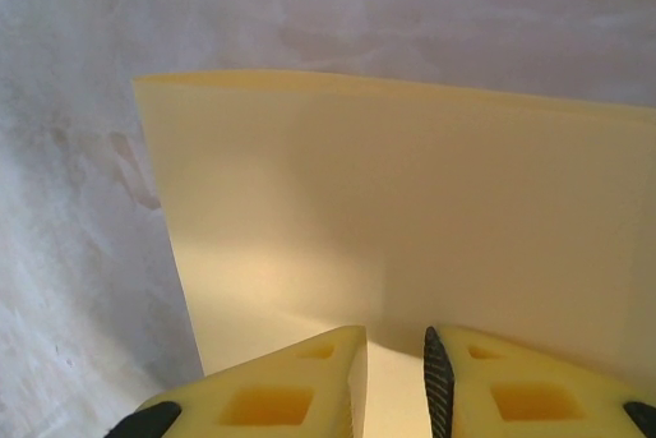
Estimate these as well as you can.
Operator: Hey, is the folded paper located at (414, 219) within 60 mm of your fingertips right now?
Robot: yes
